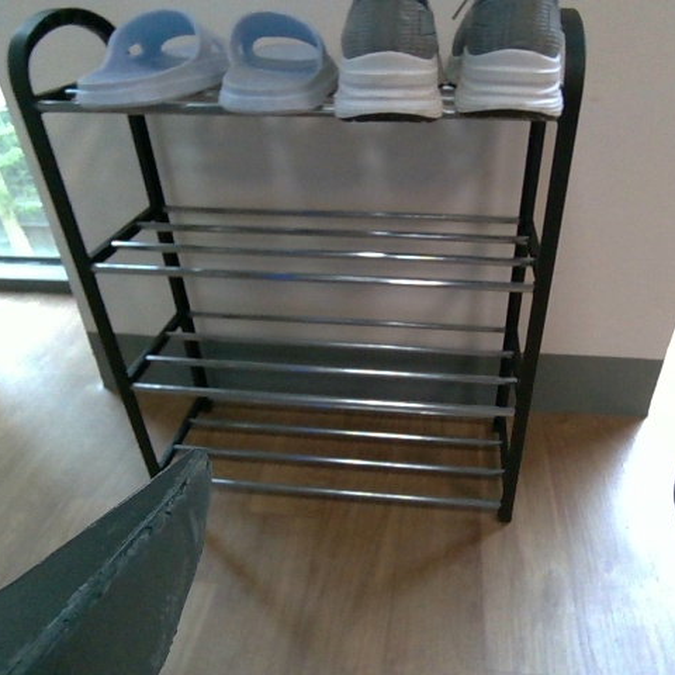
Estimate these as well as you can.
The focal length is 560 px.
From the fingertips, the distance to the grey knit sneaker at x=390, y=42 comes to 17 in.
